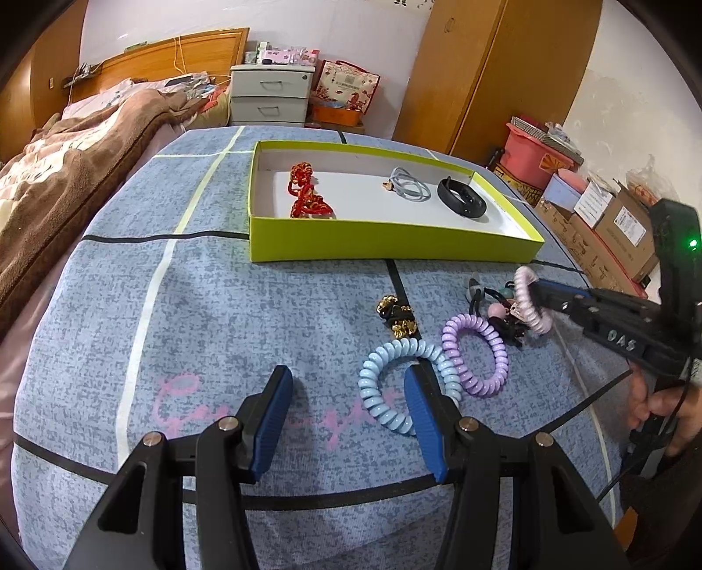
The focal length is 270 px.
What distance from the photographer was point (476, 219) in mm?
272

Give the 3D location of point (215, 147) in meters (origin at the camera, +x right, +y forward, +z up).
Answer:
(-0.167, 0.272, 0.195)

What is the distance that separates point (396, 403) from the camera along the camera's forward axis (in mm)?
126

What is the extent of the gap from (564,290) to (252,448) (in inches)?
8.51

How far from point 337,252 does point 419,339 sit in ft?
0.247

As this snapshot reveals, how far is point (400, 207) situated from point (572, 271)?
26.4 centimetres

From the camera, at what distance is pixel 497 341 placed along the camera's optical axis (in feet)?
0.513

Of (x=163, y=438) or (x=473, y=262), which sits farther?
(x=473, y=262)

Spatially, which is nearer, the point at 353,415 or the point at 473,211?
the point at 353,415

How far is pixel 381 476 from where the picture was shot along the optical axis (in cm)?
9.9

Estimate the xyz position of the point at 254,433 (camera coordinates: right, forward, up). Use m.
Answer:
(-0.028, 0.071, -0.040)

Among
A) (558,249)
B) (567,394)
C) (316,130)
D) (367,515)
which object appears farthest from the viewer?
(316,130)

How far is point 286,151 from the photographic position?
24.0 centimetres

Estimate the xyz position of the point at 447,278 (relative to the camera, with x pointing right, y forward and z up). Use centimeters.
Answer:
(7.6, 19.2, 1.8)

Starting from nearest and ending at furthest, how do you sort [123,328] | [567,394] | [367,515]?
[367,515], [123,328], [567,394]

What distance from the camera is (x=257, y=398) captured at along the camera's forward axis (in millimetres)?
90

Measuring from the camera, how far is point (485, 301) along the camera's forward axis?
18.9 centimetres

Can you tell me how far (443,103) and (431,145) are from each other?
9.13 inches

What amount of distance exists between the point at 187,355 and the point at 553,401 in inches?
9.16

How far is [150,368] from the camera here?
0.105 m

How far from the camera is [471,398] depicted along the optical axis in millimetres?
134

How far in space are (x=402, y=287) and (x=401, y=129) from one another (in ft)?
5.529

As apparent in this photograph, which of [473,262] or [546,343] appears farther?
[473,262]
